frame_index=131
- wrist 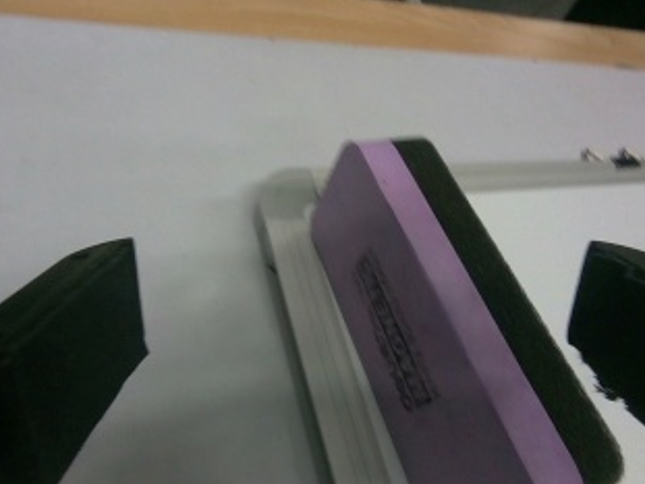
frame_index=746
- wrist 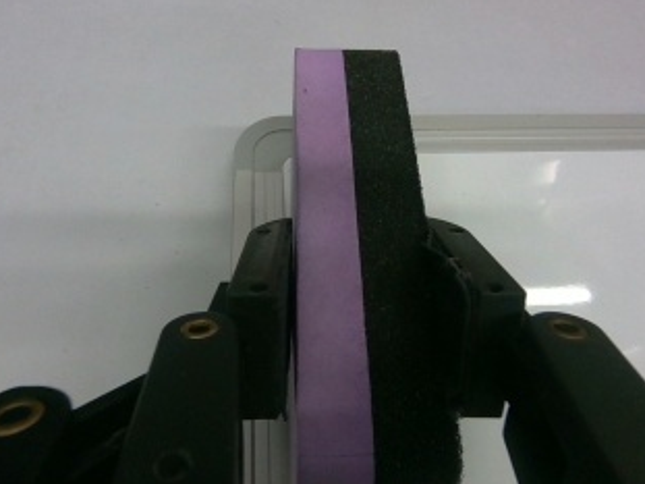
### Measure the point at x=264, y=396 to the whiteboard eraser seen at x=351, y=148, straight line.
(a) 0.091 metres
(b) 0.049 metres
b

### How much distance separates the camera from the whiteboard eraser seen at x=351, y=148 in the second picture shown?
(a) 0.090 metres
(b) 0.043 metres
a

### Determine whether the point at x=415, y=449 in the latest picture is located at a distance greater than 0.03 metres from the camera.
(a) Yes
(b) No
a

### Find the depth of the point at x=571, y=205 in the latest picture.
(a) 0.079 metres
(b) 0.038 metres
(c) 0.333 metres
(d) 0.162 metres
d

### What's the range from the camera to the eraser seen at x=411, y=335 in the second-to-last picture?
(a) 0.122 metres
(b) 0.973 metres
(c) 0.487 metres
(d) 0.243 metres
a

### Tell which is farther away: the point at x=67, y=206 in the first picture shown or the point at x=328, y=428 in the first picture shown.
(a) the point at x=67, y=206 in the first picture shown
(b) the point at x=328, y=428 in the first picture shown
a

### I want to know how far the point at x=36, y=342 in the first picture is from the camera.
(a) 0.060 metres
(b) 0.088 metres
a

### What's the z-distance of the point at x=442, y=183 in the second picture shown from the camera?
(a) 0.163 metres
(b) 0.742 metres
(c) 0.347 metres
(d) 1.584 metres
a

